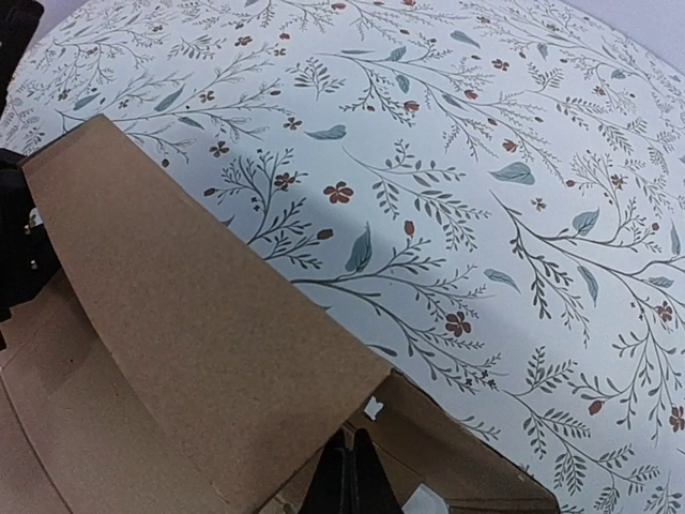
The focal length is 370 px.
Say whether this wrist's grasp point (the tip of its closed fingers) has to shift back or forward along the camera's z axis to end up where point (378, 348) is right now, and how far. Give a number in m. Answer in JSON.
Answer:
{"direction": "forward", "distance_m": 0.092}

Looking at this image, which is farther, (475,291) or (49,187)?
(475,291)

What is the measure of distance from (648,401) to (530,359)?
9.8 centimetres

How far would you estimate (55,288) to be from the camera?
0.178 m

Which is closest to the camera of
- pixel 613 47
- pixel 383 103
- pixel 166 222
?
pixel 166 222

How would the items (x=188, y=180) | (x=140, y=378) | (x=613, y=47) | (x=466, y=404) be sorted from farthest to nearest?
1. (x=613, y=47)
2. (x=188, y=180)
3. (x=466, y=404)
4. (x=140, y=378)

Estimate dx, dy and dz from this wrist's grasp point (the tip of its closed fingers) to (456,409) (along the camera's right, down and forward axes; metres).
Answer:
(0.057, 0.027, 0.078)

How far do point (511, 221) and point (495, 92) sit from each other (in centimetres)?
12.1

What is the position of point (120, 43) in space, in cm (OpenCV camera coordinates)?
(-25.5, -24.0, 31.4)

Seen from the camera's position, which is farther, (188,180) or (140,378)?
(188,180)

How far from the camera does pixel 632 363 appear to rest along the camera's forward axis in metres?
0.173

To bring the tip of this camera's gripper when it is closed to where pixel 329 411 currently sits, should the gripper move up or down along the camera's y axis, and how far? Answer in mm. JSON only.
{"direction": "up", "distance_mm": 18}

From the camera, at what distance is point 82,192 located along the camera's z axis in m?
0.110

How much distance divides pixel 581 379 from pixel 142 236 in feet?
0.742

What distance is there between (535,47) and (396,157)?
0.221 meters

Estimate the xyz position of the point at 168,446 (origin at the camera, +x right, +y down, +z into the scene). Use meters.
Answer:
(-0.081, 0.088, 0.139)

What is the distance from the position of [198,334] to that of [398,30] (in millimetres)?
323

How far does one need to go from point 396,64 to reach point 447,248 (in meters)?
0.168

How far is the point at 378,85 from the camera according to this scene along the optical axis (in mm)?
262

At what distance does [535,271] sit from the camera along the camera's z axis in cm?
20.0

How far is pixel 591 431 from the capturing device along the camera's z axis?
160 mm

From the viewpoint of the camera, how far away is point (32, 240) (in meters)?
0.135

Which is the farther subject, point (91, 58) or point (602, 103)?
point (91, 58)

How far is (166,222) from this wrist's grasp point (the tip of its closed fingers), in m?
0.084

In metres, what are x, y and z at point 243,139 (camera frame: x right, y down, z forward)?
(-0.071, -0.081, 0.242)

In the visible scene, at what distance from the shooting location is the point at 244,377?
7.7 cm

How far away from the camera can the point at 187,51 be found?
0.960 ft
